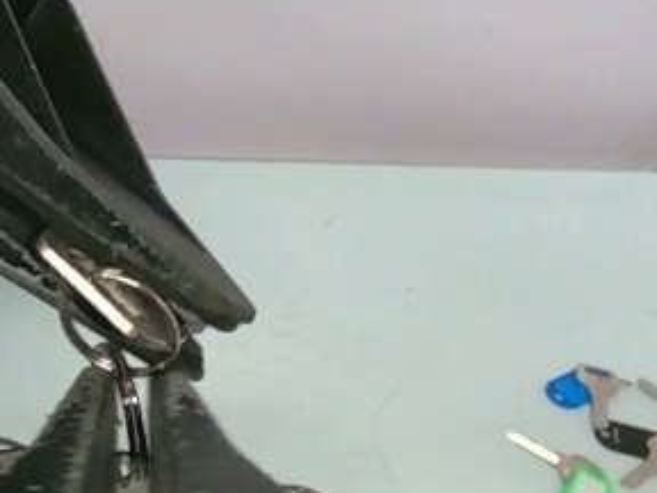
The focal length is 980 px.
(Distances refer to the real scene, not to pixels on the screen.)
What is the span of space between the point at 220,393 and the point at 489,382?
0.165 m

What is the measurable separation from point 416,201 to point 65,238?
1.995 ft

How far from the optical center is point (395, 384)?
587 millimetres

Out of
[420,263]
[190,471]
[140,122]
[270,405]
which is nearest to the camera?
[190,471]

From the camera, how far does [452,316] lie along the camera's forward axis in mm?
647

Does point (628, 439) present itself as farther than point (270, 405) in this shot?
Yes

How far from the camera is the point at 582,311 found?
0.683 m

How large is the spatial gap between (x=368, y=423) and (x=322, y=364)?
48mm

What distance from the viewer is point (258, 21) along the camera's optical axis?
0.746 metres

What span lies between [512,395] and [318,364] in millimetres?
115

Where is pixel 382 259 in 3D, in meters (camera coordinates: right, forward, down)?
(0.033, 0.679, 0.009)

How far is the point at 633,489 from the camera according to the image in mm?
566

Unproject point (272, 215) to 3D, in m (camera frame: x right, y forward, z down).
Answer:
(-0.041, 0.690, -0.021)

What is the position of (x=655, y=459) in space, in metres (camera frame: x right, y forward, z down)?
(0.177, 0.583, 0.119)

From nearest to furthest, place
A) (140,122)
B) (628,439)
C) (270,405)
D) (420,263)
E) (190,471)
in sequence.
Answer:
1. (190,471)
2. (270,405)
3. (628,439)
4. (420,263)
5. (140,122)

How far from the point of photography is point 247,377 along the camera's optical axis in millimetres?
562

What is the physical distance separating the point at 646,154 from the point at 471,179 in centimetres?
22.2

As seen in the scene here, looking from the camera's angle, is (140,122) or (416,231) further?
(140,122)

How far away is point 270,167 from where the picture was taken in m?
0.738

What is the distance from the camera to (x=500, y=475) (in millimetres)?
551

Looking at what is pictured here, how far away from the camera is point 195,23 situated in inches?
28.78

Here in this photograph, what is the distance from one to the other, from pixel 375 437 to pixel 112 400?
442 mm

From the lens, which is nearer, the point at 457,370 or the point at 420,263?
the point at 457,370
